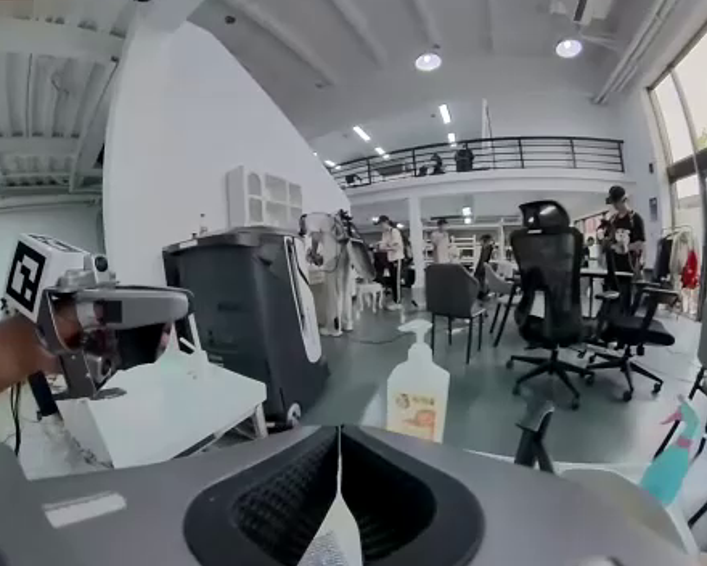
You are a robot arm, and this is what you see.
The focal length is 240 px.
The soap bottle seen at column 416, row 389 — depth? Roughly 0.36 m.
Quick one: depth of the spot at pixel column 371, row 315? Roughly 3.58 m.
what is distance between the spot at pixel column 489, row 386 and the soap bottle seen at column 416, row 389 Roughly 1.50 m.
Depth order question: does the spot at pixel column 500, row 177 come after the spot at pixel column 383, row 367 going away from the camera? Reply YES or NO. YES.
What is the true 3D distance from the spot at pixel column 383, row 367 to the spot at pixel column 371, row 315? Roughly 1.69 m.
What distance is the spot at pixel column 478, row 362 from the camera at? Roughly 1.86 m.
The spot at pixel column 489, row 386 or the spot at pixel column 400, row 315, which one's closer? The spot at pixel column 489, row 386.
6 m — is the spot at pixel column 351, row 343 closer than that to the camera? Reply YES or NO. YES.
